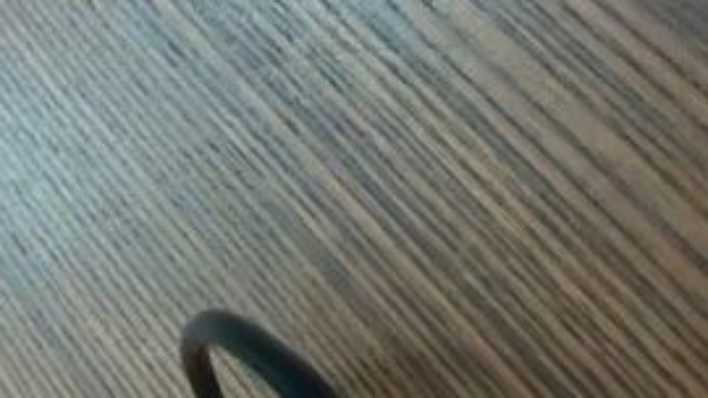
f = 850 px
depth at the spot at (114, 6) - 0.13 m
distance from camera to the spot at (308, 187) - 0.12 m
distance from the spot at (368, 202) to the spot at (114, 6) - 0.05 m
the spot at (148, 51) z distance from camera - 0.13 m
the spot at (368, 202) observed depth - 0.12 m
